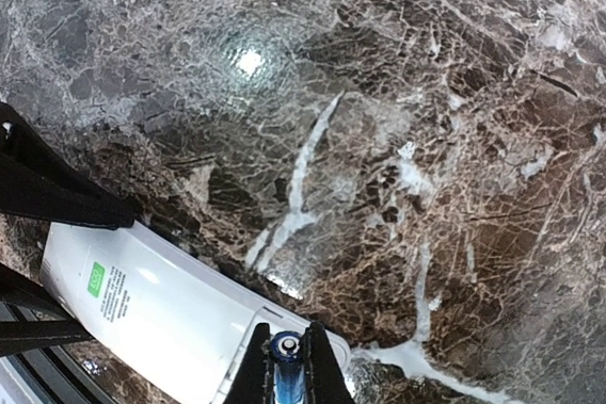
Compared with the green ECO sticker at <98, 271>, which side edge of the frame is the blue battery at <286, 345> farther from, right or left?
Answer:
left
Were this image turned on its side counterclockwise, would the green ECO sticker at <98, 271> be shown above or below the blue battery at <286, 345>?
Answer:
below
Moving straight at a fixed speed, which of the green ECO sticker at <98, 271> or the blue battery at <286, 345> would take the camera more seconds to touch?
Answer:
the green ECO sticker
